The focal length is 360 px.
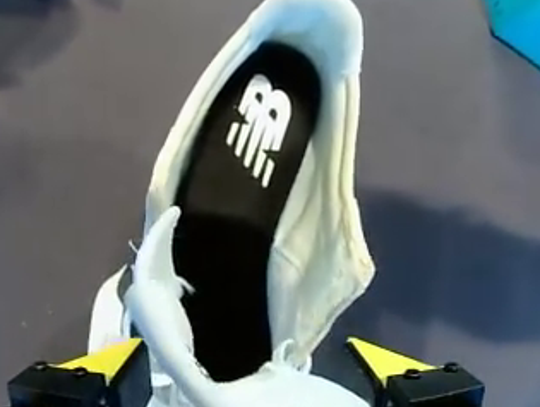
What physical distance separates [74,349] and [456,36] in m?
0.426

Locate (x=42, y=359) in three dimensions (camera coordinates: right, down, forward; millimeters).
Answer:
(-143, 99, 180)

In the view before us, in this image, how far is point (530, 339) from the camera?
0.904ft

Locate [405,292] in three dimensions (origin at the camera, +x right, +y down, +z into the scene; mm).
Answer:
(100, 65, 246)

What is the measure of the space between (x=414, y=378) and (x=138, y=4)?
284 millimetres

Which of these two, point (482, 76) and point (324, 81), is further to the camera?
point (482, 76)

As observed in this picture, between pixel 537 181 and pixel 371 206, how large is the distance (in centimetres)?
22.2

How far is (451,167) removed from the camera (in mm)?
274

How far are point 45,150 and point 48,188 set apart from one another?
2.6 cm

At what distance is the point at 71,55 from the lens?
0.703 ft

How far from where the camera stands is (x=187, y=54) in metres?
0.235

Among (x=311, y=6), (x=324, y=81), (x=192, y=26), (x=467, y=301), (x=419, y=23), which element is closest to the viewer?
(x=311, y=6)

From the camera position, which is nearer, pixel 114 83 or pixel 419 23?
pixel 114 83

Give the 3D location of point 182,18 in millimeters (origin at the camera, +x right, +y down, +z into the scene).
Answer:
(-63, -139, 238)

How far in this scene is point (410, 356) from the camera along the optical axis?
0.786ft

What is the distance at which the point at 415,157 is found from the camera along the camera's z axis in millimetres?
266

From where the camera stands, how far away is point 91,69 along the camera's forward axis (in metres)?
0.217

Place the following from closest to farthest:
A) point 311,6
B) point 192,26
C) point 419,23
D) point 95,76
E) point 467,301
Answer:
point 311,6 → point 95,76 → point 192,26 → point 467,301 → point 419,23

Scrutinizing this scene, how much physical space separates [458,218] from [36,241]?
12.26 inches

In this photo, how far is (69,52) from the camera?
214 millimetres

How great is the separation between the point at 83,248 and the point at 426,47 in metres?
0.325

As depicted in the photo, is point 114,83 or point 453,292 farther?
point 453,292

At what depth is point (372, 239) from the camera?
0.246 meters
